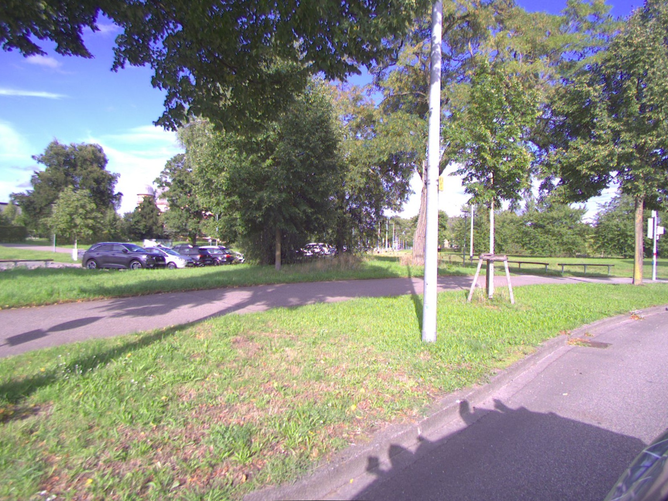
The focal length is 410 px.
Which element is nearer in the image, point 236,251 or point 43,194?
point 236,251

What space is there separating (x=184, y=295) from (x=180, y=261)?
15.1 m

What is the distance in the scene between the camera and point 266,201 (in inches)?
593

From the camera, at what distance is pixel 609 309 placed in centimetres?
927

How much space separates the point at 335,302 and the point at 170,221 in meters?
62.4

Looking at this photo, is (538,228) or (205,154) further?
(538,228)

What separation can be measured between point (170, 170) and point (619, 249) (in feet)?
226

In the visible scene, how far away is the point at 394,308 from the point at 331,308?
55.4 inches

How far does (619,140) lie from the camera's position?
15865mm

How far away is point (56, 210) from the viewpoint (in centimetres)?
3360

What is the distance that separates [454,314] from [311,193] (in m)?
8.73

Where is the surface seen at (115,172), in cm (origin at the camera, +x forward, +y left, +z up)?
(6886, 3695, 1271)

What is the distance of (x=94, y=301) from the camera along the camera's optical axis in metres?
9.32

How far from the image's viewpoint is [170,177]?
218ft

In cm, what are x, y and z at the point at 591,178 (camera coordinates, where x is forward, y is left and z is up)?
(1817, -1109, 297)

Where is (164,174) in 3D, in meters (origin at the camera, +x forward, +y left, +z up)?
(68.37, 28.40, 12.23)

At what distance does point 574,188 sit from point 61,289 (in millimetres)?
17518

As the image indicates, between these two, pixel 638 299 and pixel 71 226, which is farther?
pixel 71 226

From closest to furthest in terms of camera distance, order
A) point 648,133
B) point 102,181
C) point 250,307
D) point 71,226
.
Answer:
1. point 250,307
2. point 648,133
3. point 71,226
4. point 102,181

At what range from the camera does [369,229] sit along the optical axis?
32.2 meters

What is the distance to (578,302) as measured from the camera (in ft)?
34.5

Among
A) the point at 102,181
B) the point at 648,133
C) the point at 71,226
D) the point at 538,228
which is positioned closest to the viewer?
the point at 648,133

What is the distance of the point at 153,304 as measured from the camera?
8808 millimetres
